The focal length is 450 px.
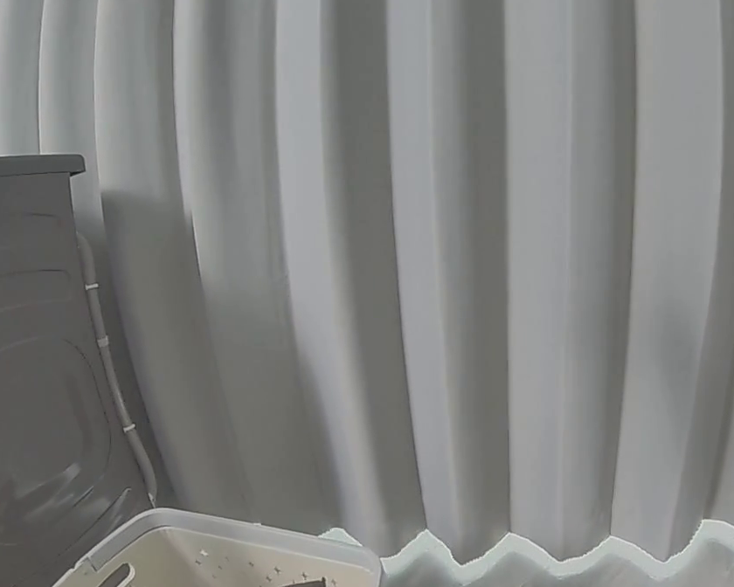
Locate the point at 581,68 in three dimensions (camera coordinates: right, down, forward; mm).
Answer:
(281, -335, 576)

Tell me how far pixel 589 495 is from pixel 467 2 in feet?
2.81

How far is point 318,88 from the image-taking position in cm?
70.1

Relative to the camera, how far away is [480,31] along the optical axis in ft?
2.12

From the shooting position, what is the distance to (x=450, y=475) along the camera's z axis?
0.76m

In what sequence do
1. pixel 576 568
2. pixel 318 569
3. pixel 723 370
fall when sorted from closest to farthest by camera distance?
pixel 318 569 → pixel 723 370 → pixel 576 568

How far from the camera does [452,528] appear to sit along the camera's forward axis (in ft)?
2.60

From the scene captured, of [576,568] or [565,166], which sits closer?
[565,166]

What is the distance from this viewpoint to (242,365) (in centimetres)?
86.7

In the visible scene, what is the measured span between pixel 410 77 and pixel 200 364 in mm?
679

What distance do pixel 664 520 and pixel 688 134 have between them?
2.237ft

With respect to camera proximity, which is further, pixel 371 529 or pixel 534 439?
pixel 371 529

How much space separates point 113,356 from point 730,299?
42.37 inches

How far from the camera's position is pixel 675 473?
2.023ft

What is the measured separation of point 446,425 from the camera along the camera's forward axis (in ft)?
2.42

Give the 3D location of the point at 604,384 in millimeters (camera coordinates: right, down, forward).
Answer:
(381, 146, 662)

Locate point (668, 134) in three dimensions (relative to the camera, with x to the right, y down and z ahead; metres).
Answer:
(0.429, -0.258, 0.571)

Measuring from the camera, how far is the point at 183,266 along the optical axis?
0.94 metres

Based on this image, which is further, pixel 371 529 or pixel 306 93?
pixel 371 529

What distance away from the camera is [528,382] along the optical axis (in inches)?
28.45

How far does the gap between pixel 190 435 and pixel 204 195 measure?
0.49 meters

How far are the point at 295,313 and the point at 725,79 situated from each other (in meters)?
0.82

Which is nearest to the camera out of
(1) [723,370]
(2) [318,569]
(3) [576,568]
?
(2) [318,569]
